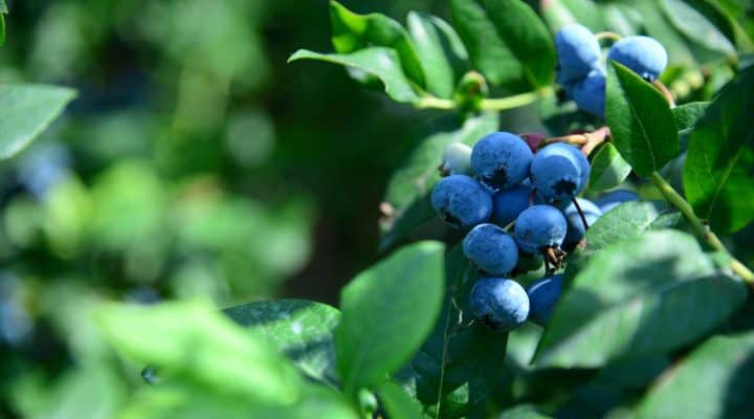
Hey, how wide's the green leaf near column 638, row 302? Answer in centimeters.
approximately 2.5cm
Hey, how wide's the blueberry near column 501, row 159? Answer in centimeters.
approximately 1.5cm
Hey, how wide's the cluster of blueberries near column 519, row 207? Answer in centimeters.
approximately 5.0cm
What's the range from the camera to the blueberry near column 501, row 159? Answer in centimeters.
approximately 34.3cm
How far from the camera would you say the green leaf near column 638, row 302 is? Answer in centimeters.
approximately 27.9cm
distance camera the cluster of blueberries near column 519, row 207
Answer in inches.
approximately 14.1in
